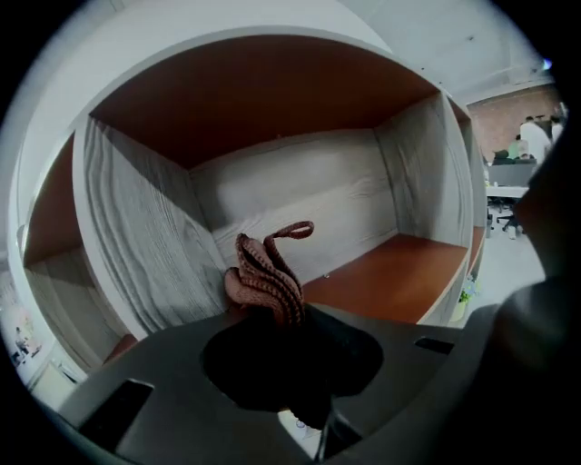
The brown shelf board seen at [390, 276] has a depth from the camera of 14.9 centimetres.
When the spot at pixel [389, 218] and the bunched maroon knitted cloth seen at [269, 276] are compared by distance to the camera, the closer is the bunched maroon knitted cloth seen at [269, 276].
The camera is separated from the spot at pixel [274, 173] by 17.2 centimetres.
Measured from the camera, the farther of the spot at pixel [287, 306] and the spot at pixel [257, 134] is the spot at pixel [257, 134].
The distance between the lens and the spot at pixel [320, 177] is 18.5 centimetres.
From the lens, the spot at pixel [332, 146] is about 18.1 centimetres away.
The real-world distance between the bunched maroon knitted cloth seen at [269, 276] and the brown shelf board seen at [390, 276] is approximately 15.6 centimetres.
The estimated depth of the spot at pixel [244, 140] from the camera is 13.9 centimetres.
